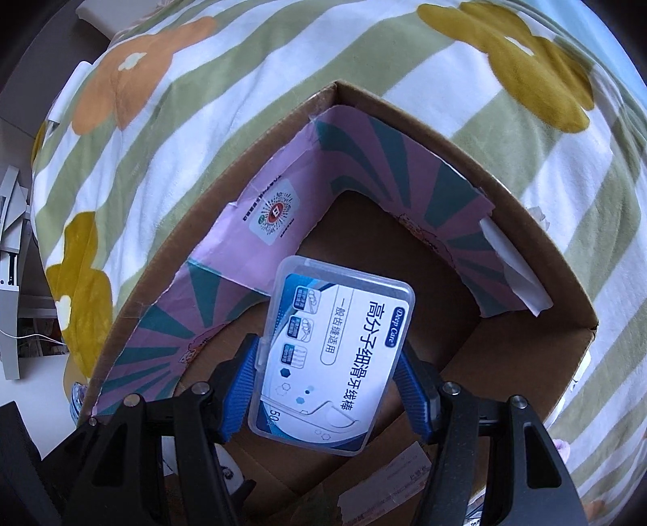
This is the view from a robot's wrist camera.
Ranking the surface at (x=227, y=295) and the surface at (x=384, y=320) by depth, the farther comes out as the surface at (x=227, y=295).
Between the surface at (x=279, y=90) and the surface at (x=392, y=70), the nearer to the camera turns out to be the surface at (x=392, y=70).
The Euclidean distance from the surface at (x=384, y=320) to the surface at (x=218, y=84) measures 27.6 centimetres.
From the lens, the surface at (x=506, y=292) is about 10.8 centimetres away.
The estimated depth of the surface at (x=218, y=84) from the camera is 18.9 centimetres.
